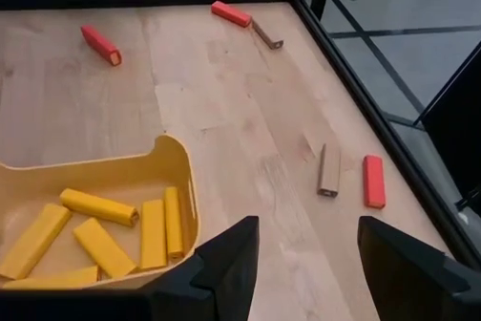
> what depth is the yellow block at x=25, y=254 at
Around 28.4 cm
> What's the forward offset of the red block at x=372, y=161 from the fingertips along the tool axis?
Around 30.4 cm
> fingertips—the yellow tray at x=129, y=180 distance?
Around 29.4 cm
> Report the horizontal and vertical correction that brings the gripper in line with the yellow block at x=25, y=254.
Left 25.0 cm / down 11.5 cm
> Lateral offset, tool tip to the red block at x=372, y=161?
Right 11.2 cm
